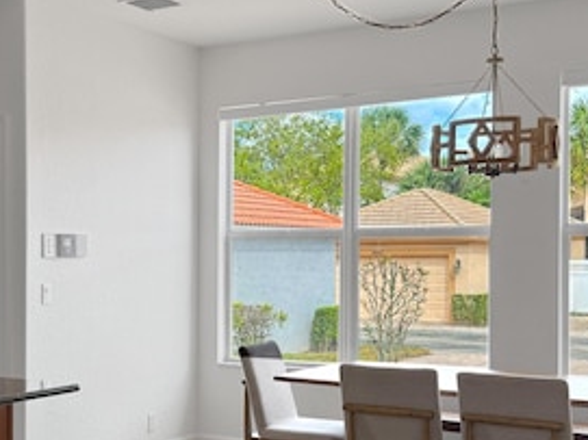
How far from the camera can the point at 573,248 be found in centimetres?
572

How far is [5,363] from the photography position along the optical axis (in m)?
5.17

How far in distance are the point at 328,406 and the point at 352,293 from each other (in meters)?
0.72

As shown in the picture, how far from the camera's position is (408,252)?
20.2 ft

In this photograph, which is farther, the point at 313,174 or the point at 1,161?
the point at 313,174

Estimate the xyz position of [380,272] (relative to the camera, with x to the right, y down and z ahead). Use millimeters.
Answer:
(525, 324, 6239)

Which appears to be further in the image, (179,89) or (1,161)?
(179,89)

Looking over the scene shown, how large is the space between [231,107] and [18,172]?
1.89 meters

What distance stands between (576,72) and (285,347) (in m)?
2.41

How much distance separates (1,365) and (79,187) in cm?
110

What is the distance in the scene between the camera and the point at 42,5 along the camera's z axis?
17.4 ft

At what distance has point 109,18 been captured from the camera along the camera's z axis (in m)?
5.85

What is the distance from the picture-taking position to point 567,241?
18.8 ft

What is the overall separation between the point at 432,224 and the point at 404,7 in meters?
1.27

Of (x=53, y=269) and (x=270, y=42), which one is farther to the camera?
(x=270, y=42)

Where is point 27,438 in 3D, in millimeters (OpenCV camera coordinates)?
(-1405, 1157, 5090)

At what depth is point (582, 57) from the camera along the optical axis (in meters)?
5.67

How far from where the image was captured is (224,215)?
6.74 metres

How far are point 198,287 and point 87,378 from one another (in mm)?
1323

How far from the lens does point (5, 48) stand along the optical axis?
5.24m

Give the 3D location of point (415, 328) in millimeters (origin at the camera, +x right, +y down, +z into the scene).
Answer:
(723, 658, 6120)
